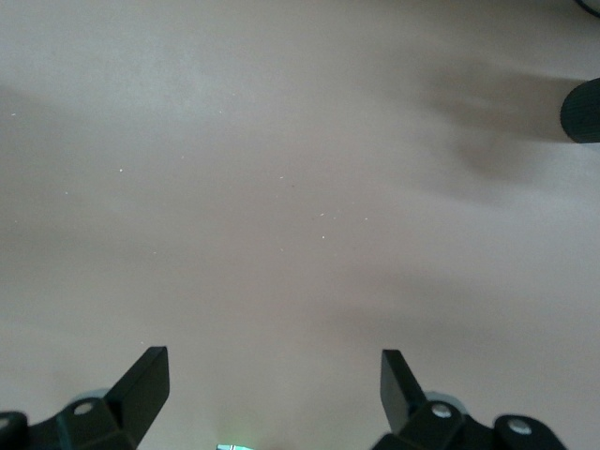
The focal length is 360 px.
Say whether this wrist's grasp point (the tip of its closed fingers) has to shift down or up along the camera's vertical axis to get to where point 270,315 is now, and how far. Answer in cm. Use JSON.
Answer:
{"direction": "down", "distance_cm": 9.7}

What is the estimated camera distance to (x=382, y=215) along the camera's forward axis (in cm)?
60.2

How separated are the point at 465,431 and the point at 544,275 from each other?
2.093 feet

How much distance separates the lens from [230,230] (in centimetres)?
61.0

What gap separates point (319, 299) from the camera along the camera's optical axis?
0.631 meters

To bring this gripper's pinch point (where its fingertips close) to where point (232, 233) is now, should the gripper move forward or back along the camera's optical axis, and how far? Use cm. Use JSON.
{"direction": "forward", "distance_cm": 44.7}

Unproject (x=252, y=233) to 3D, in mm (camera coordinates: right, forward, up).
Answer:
(-83, 611, -13)

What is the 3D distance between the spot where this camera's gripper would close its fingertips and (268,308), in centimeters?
48.1

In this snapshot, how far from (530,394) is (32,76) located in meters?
1.009

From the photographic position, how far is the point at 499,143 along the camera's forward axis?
578mm

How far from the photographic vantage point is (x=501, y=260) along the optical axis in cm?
61.4

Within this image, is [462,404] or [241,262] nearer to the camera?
[241,262]

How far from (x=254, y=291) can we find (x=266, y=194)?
16.9 centimetres

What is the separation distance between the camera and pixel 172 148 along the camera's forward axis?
58.6 cm

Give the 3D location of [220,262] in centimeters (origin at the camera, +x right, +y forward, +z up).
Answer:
(-13.9, 62.1, -6.1)

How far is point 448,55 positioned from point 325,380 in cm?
58.3

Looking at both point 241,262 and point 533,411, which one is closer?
point 241,262

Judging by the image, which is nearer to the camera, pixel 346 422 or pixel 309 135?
pixel 309 135

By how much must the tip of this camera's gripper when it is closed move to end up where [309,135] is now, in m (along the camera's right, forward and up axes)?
(0.023, 0.416, 0.205)

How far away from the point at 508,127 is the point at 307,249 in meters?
0.378

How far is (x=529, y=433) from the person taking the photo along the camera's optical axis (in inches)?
3.63

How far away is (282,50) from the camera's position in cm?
55.6

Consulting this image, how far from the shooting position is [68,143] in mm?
587

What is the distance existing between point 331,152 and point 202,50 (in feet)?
0.836

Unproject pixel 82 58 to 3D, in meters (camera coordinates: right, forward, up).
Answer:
(-0.343, 0.562, 0.263)
